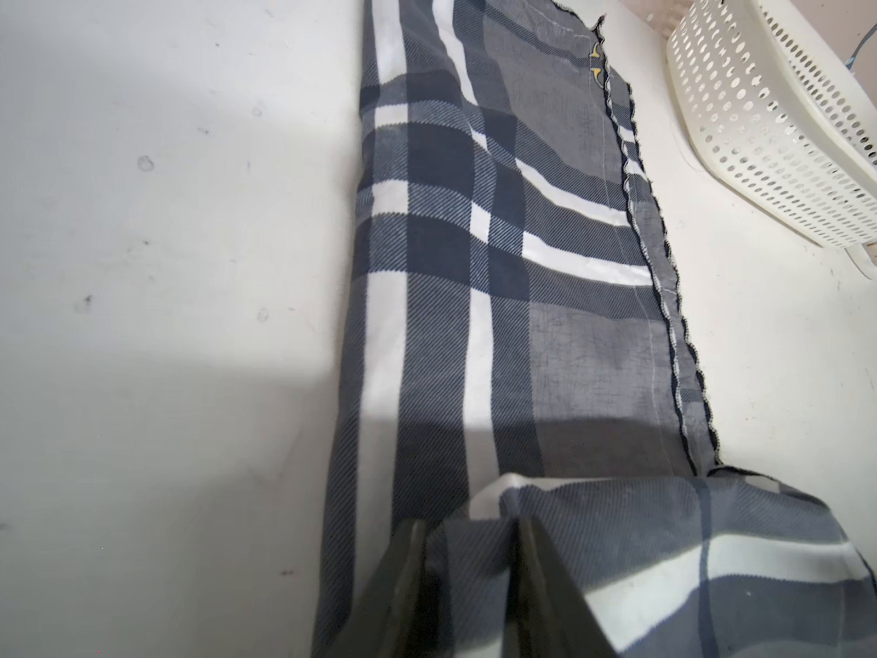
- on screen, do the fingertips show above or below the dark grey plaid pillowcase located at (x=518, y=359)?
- below
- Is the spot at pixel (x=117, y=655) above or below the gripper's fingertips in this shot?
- below
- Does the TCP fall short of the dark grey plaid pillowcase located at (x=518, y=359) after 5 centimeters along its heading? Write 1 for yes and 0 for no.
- 1
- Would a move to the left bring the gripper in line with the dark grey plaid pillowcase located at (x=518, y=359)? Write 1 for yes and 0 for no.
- 0
